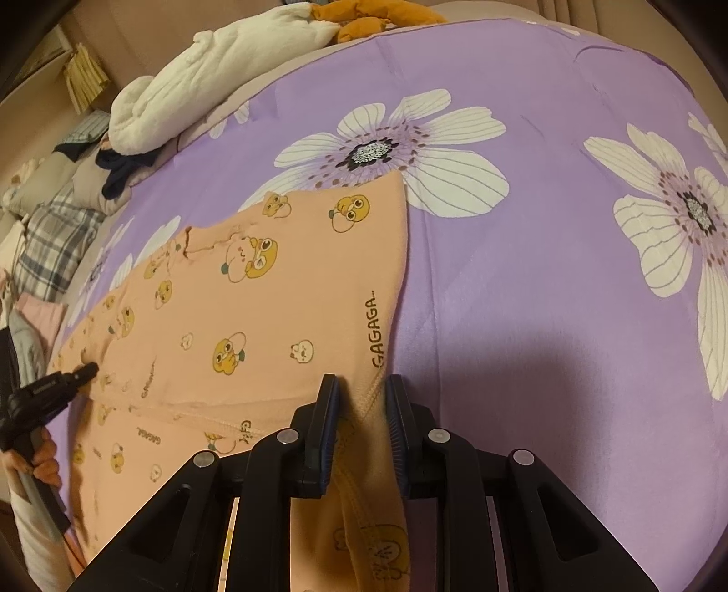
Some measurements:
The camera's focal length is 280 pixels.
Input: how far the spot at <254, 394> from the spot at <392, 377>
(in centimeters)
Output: About 7.0 cm
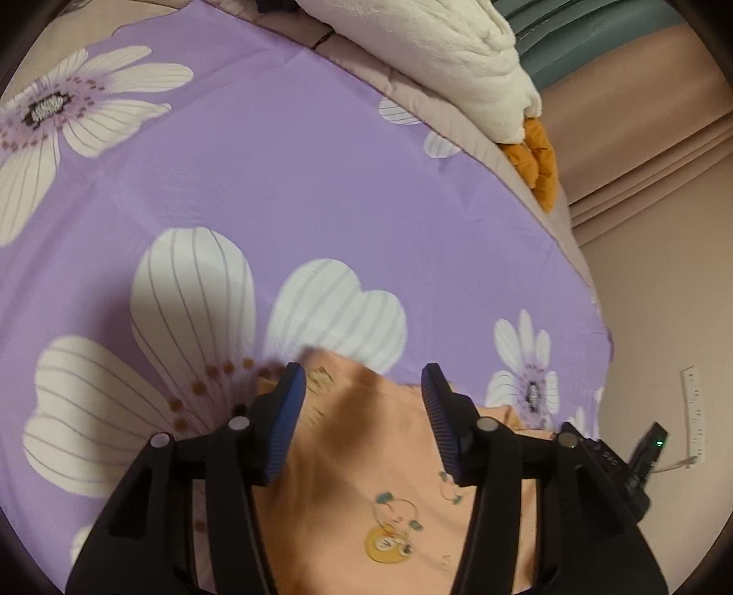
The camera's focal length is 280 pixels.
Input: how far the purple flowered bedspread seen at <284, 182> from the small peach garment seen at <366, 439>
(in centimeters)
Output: About 17.3 cm
